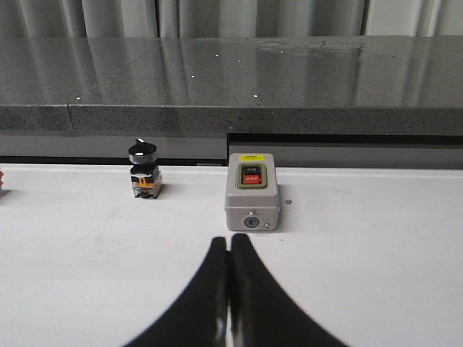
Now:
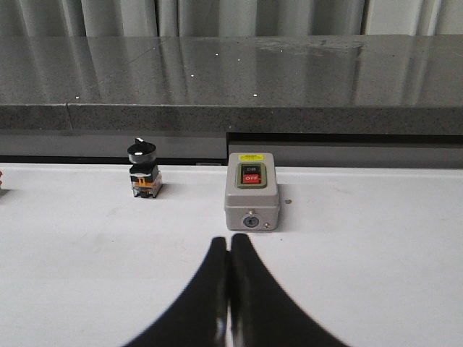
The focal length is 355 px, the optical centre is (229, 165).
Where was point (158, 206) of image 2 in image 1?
[158, 206]
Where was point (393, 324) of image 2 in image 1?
[394, 324]
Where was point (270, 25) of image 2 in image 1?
[270, 26]
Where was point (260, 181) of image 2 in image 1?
[260, 182]
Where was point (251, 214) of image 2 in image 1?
[251, 214]
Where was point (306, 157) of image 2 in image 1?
[306, 158]
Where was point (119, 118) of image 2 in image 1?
[120, 118]
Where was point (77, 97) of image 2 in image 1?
[77, 98]
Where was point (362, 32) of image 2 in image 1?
[362, 33]
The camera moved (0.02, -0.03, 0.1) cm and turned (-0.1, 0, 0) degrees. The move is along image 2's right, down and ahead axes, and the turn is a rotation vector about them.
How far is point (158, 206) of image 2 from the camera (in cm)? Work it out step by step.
Same point in image 1: (158, 206)
Lens distortion: small
Without the rotation = (158, 206) rotated by (0.1, 0, 0) degrees = (158, 205)
Parallax in y = 205 - 206 = -1 px, too small to triangulate
Estimated depth: about 43.9 cm
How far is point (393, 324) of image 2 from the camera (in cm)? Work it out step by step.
Same point in image 1: (394, 324)
Lens distortion: small
Without the rotation = (394, 324) rotated by (0.1, 0, 0) degrees = (394, 323)
Parallax in x = 394 - 393 = 1 px, too small to triangulate
Estimated depth: about 28.6 cm
